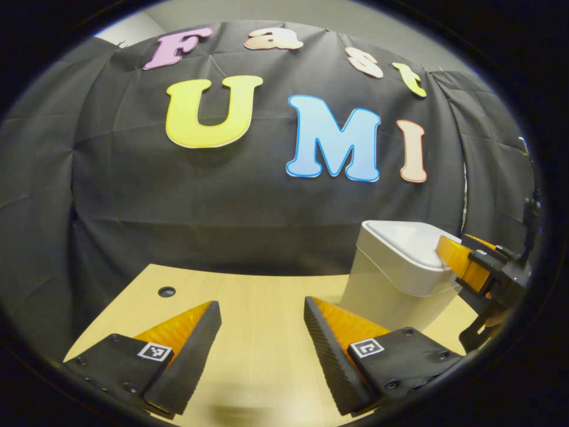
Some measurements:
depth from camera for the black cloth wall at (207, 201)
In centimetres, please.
Maybe 56.5 centimetres.

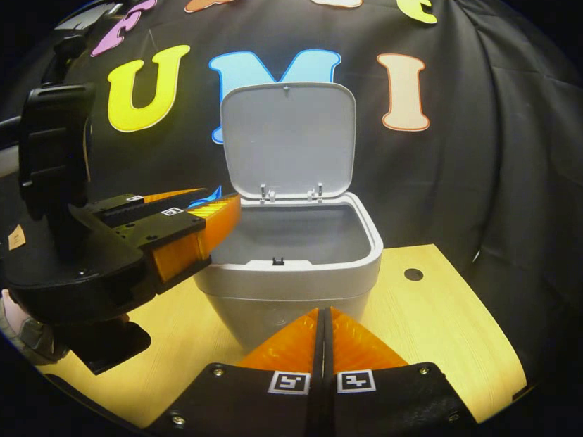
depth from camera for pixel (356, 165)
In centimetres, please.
Maybe 56.5 centimetres.

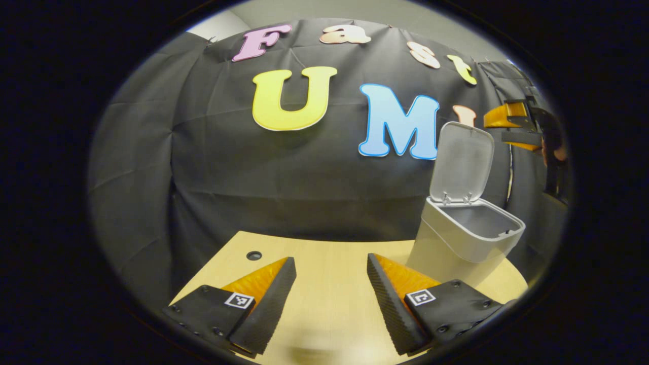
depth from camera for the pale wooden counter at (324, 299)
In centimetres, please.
Maybe 31.1 centimetres.

